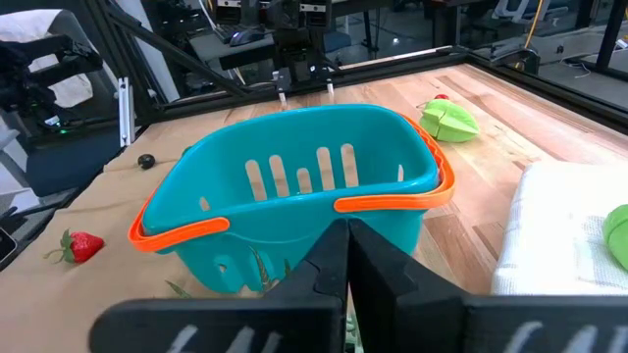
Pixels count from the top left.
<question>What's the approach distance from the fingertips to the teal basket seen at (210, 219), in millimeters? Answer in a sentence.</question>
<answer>In the pointing direction, the distance still to close between the jaws and the teal basket seen at (210, 219) is 81 mm.</answer>
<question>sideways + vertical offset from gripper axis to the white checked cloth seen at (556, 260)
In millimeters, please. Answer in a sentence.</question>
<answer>The sideways and vertical offset from the gripper's axis to the white checked cloth seen at (556, 260) is 153 mm right and 75 mm down.</answer>
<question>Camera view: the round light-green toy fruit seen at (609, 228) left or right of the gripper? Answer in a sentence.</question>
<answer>The lateral correction needed for the round light-green toy fruit seen at (609, 228) is to the right.</answer>
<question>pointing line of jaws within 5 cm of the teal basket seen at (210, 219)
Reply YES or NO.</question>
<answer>NO</answer>
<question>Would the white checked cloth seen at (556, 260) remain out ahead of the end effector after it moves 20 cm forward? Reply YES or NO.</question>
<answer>NO</answer>
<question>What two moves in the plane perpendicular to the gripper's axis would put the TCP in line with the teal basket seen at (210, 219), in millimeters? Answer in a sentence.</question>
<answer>To center the teal basket seen at (210, 219) on the tool axis, the gripper moves 79 mm left and 39 mm down.</answer>
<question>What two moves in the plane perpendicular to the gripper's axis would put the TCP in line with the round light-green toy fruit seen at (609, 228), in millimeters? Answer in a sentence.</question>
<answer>The in-plane displacement from the gripper axis to the round light-green toy fruit seen at (609, 228) amounts to 189 mm right and 55 mm down.</answer>
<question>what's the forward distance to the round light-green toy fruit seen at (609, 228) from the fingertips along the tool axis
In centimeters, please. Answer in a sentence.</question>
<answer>Measured along the approach axis, the fingertips are short of the round light-green toy fruit seen at (609, 228) by 9.7 cm.</answer>
